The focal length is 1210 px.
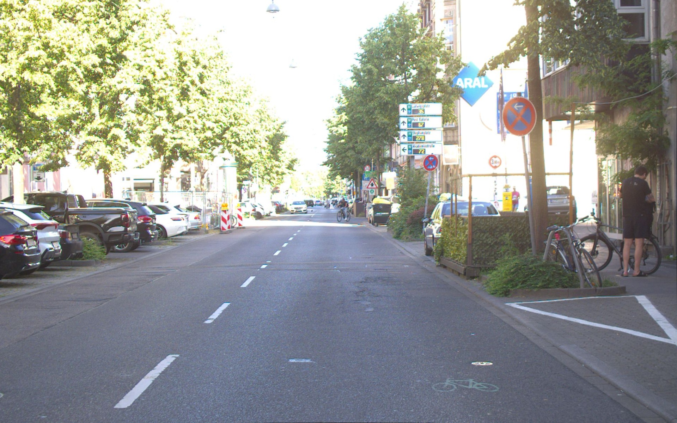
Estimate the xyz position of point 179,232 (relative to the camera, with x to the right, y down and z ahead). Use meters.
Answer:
(-5.92, 0.96, 45.53)

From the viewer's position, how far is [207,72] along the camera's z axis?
129 ft

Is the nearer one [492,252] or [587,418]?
[587,418]

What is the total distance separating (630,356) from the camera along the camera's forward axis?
37.6 ft

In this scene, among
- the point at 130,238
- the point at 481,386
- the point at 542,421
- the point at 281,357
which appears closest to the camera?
the point at 542,421

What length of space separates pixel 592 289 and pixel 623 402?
8260 mm

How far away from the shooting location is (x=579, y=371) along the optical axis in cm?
1081

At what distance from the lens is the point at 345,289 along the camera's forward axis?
20.2 m

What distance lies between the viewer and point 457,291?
20114 millimetres

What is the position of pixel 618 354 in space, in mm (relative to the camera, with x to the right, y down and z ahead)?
(2688, 1391, 11489)

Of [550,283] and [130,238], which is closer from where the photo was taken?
[550,283]

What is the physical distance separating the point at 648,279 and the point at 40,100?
19.2 m

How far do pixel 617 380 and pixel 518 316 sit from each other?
214 inches

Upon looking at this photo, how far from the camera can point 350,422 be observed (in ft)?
26.7

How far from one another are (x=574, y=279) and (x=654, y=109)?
29.3 ft

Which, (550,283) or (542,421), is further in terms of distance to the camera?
(550,283)

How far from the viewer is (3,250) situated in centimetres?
2047

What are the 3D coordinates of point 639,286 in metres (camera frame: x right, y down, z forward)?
(4.79, 1.25, 19.05)

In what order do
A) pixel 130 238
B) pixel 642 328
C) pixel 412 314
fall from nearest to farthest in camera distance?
pixel 642 328 → pixel 412 314 → pixel 130 238

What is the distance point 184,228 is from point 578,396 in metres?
37.1

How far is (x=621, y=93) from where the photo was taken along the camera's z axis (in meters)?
25.6

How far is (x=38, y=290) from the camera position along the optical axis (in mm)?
21062

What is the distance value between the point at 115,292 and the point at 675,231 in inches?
467
